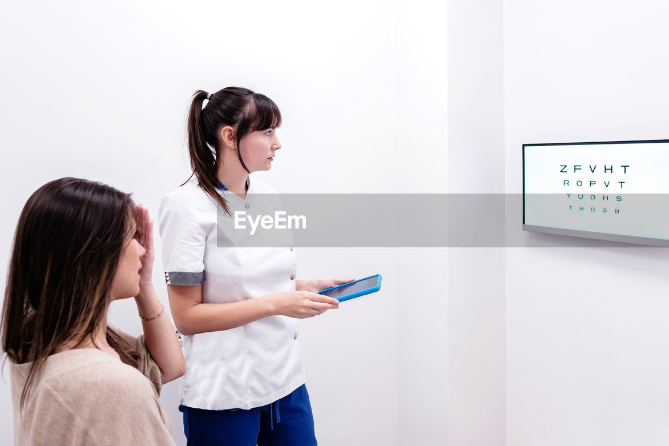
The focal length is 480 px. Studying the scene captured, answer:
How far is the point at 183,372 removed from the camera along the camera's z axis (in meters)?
1.19

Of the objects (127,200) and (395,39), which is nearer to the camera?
(127,200)

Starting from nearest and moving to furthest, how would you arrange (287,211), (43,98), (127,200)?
(127,200) < (43,98) < (287,211)

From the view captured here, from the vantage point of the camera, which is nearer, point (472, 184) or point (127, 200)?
point (127, 200)

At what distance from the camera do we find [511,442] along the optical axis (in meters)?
2.26

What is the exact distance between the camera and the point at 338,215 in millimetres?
2196

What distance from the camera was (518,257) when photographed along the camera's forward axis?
85.8 inches

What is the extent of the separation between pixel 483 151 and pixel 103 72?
1545 mm

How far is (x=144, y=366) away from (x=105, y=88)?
3.44 ft

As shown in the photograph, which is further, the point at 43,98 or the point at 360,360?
the point at 360,360

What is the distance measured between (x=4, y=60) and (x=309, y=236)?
127 cm

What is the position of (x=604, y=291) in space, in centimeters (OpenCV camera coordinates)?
(100, 25, 182)

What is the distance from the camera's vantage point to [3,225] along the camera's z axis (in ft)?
5.19

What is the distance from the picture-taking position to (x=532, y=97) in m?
2.06

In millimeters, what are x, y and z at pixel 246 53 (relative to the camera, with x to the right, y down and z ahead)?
(-351, -679, 1927)

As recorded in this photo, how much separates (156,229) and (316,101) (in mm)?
866

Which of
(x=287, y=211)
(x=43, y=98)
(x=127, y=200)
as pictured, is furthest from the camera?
(x=287, y=211)

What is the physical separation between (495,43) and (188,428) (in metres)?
1.95

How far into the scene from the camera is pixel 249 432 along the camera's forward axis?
1378 mm

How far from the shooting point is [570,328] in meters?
1.95

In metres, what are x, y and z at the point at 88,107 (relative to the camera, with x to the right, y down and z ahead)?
(-0.85, -0.40, 1.65)

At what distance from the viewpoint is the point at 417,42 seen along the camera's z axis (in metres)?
2.14

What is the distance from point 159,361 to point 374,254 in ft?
4.34
